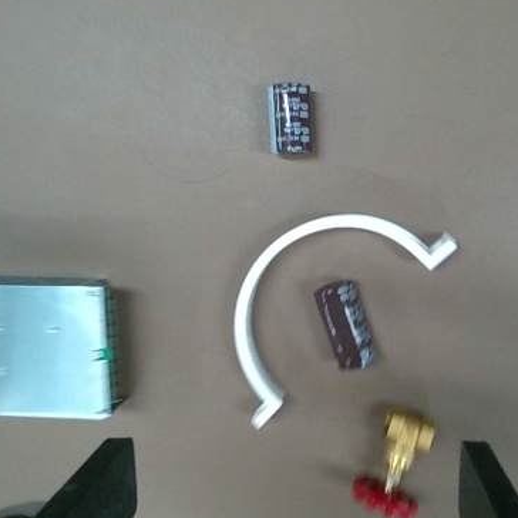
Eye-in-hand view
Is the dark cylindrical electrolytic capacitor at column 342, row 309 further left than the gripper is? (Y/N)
N.

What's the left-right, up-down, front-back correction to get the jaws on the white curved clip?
Right by 8.1 centimetres, up by 4.7 centimetres, forward by 23.0 centimetres.

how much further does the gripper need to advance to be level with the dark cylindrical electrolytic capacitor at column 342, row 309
Approximately 23.4 centimetres.

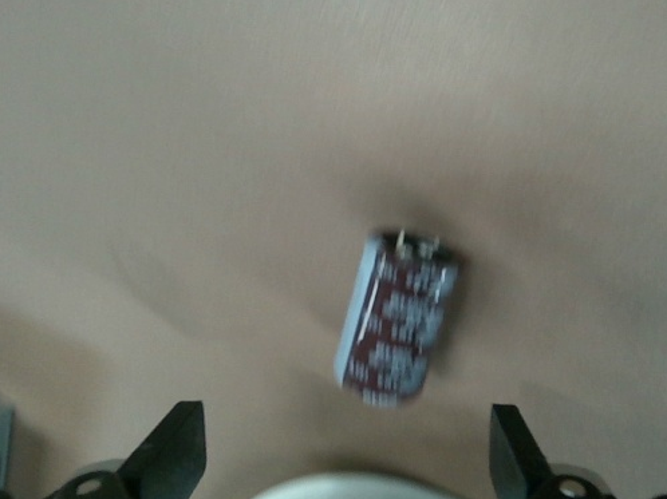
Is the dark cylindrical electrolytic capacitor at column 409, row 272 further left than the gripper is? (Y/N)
N.

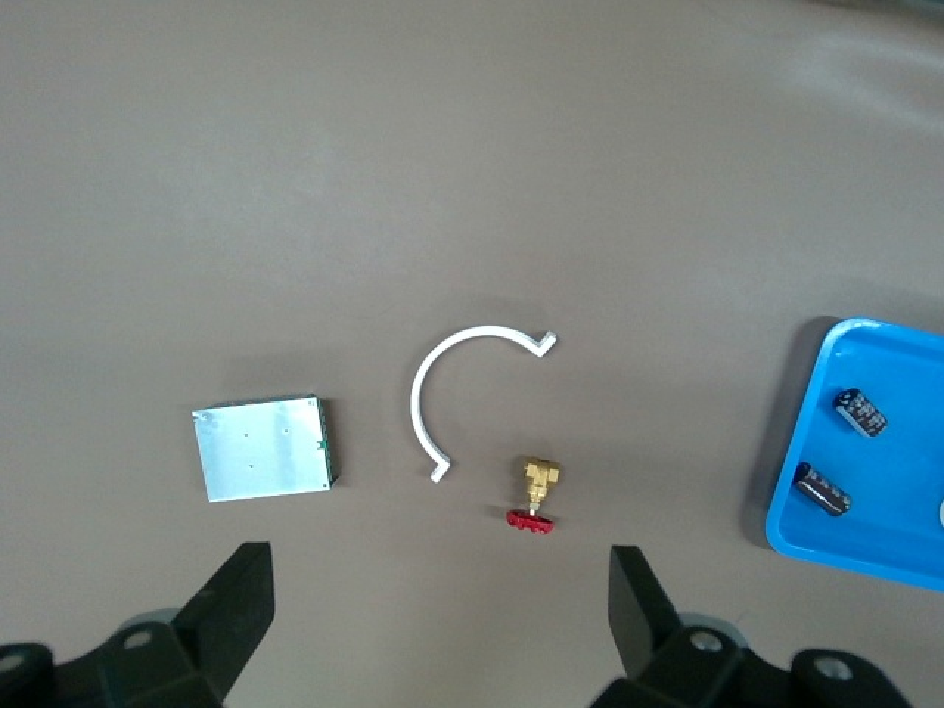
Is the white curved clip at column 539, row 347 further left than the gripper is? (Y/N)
N.

